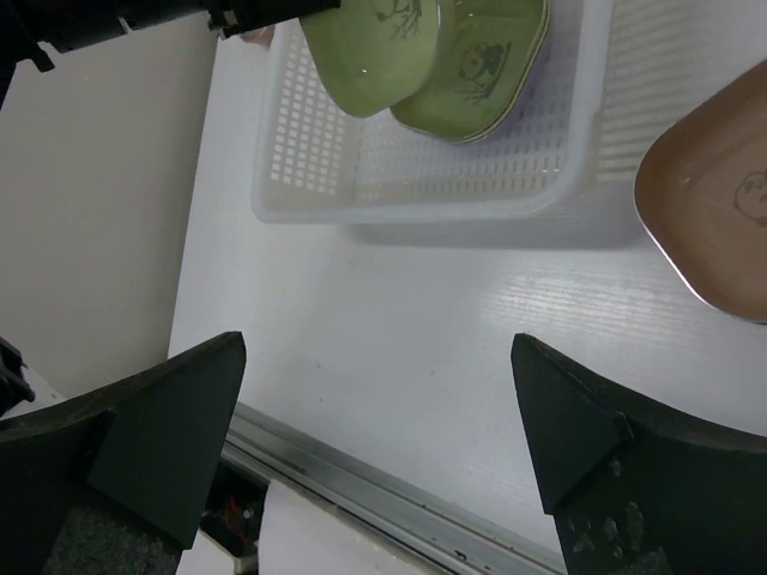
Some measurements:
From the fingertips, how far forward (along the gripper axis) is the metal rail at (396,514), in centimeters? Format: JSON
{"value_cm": 4.1}
